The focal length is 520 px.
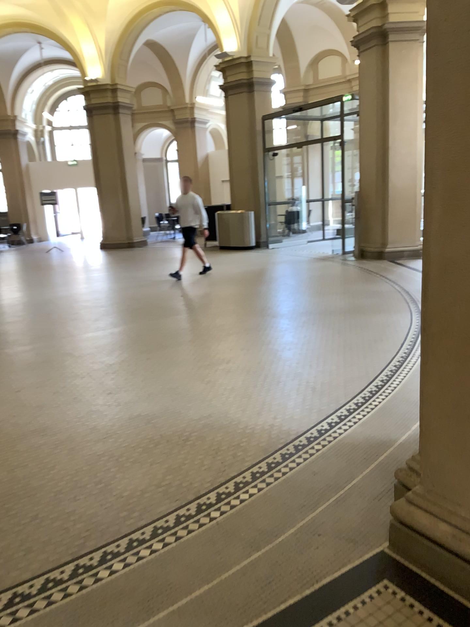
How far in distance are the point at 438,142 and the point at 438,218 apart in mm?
247

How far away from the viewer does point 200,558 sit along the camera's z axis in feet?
7.00

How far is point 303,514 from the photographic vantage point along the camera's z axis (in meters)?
2.39

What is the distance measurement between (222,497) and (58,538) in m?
0.76

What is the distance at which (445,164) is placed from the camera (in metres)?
1.72

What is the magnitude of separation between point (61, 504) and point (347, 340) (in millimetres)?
3066

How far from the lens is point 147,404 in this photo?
3.80 meters

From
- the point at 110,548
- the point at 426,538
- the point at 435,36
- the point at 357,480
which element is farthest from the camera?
the point at 357,480

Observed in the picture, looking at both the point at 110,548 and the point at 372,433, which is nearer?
the point at 110,548

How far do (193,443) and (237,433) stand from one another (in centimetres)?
29

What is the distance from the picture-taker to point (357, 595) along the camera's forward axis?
191 cm

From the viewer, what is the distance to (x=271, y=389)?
3939mm

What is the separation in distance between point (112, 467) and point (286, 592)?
51.9 inches

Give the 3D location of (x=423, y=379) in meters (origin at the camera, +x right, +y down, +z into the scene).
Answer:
(0.69, 0.25, 1.94)

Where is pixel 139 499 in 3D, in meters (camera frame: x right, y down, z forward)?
(-0.47, 0.92, 2.58)

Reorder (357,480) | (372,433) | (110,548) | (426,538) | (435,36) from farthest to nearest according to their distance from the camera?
(372,433), (357,480), (110,548), (426,538), (435,36)

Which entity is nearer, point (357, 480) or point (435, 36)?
point (435, 36)

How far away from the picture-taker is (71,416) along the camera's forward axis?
364 cm

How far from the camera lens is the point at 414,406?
136 inches

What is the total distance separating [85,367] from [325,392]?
217cm

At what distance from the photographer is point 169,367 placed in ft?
15.0

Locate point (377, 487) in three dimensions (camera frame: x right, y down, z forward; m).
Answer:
(0.69, 0.86, 2.58)
